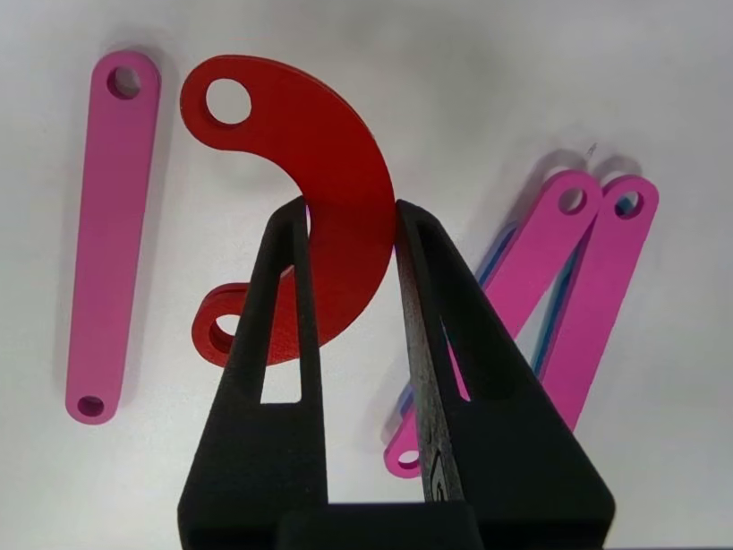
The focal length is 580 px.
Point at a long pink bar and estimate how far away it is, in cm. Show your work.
Location: (123, 112)
Opposite edges: (78, 233), (140, 241)
Size in the image = √((140 − 78)² + (241 − 233)²) = 63 px
True size ≈ 1.9 cm
Distance = focal length × true size ÷ size in the image = 580 × 1.9 ÷ 63 = 17.5 cm
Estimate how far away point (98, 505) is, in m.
0.23
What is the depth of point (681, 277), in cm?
21.0
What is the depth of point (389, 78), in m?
0.17
